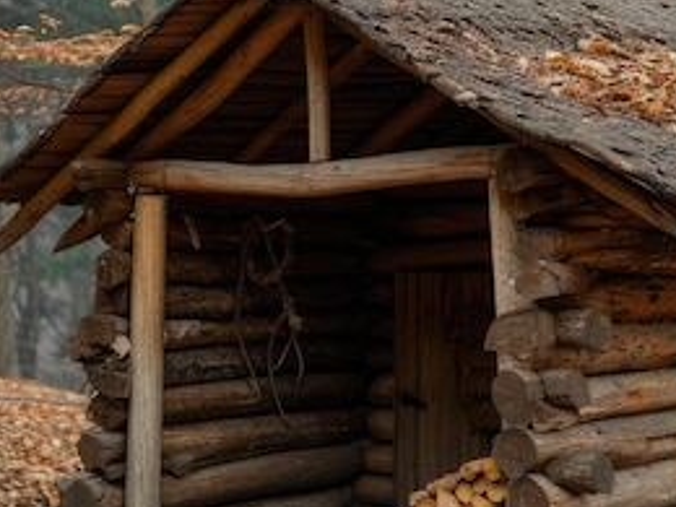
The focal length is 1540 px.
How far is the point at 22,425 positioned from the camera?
1354 cm

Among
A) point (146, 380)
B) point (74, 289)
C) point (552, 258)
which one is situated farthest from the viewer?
point (74, 289)

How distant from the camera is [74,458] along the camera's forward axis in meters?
12.4

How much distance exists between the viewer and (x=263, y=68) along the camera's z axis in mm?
9103

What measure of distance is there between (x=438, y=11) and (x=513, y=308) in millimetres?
1770

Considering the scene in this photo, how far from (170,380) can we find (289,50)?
2.21m

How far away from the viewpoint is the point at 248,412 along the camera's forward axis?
10.1m

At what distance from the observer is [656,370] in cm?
821

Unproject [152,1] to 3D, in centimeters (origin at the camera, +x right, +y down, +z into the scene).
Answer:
(-241, -329, 2031)

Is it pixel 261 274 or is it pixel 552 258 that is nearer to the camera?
pixel 552 258

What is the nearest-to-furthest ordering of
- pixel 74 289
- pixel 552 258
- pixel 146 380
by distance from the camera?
pixel 552 258 < pixel 146 380 < pixel 74 289

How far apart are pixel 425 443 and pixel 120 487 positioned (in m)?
2.08

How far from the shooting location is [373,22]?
770 centimetres

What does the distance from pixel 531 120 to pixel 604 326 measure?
1.16 m

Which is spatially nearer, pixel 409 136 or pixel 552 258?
pixel 552 258

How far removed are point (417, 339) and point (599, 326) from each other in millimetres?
2894

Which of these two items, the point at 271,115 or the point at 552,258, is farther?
the point at 271,115

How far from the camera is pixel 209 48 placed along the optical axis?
8657 mm

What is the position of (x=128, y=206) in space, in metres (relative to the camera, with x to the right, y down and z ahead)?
(-1.25, -0.28, 9.38)

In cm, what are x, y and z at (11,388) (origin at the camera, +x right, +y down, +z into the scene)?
(-371, 154, 1800)

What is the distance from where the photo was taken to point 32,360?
29.5m

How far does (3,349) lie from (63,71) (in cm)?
577

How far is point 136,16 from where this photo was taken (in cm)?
2542
